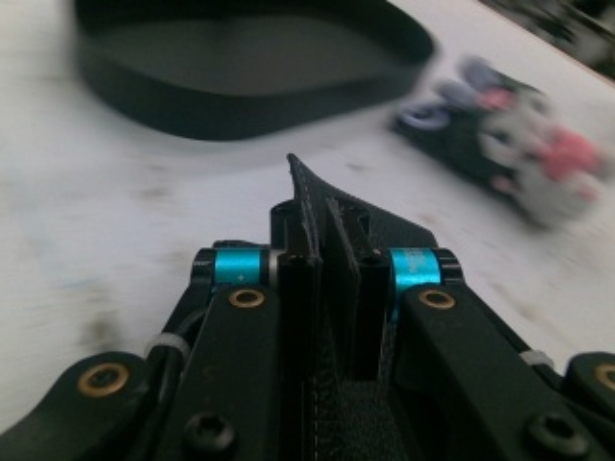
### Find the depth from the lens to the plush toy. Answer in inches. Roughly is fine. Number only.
10

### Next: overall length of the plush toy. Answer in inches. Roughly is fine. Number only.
4

